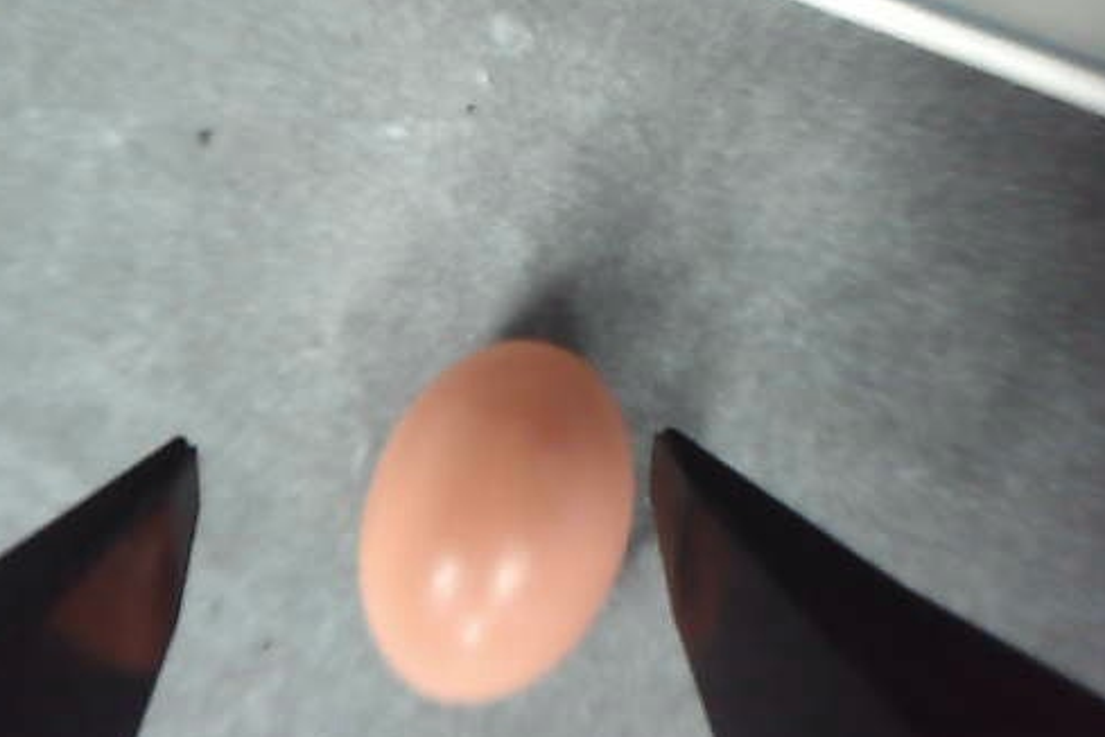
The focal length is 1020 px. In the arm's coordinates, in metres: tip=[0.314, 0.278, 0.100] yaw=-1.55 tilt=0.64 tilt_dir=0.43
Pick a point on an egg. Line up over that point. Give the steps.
Egg: pixel (496, 516)
Spot straight below the gripper: (493, 462)
Error right in the picture: about 0.000 m
Error up in the picture: about -0.008 m
Picture right, in the arm's axes = (cos(yaw), sin(yaw)) = (cos(-1.55), sin(-1.55)) = (0.021, -1.000)
Picture up, in the arm's axes = (-sin(yaw), cos(yaw)) = (1.000, 0.021)
Move = error right * picture right + error up * picture up = 0.000 * (0.021, -1.000) + (-0.008) * (1.000, 0.021) = (-0.008, 0.000) m
Goal = tip + move = (0.314, 0.278) + (-0.008, 0.000) = (0.306, 0.278) m
Distance to move = sqrt((-0.008)^2 + 0.000^2) = 0.008 m
Lined up to begin with (within 0.02 m)? 0.008 < 0.02, so yes
